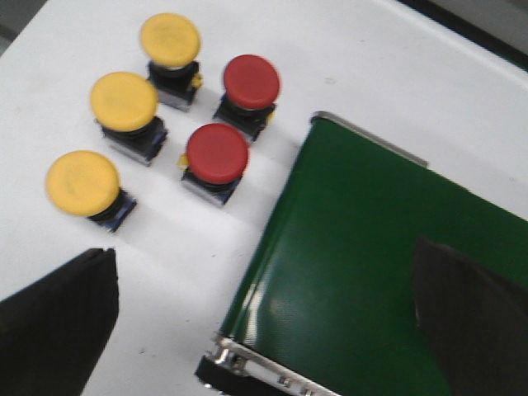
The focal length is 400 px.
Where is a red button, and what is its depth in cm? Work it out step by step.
Position in the image: (252, 82)
Endpoints: (223, 82), (279, 82)
Size in the image = 279 - 223 = 56 px
True size ≈ 3.5 cm
Distance = focal length · true size / size in the image = 400 · 3.5 / 56 = 25.0 cm
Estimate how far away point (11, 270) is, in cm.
27.0
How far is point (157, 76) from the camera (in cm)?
28.7
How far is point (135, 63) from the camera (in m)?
0.326
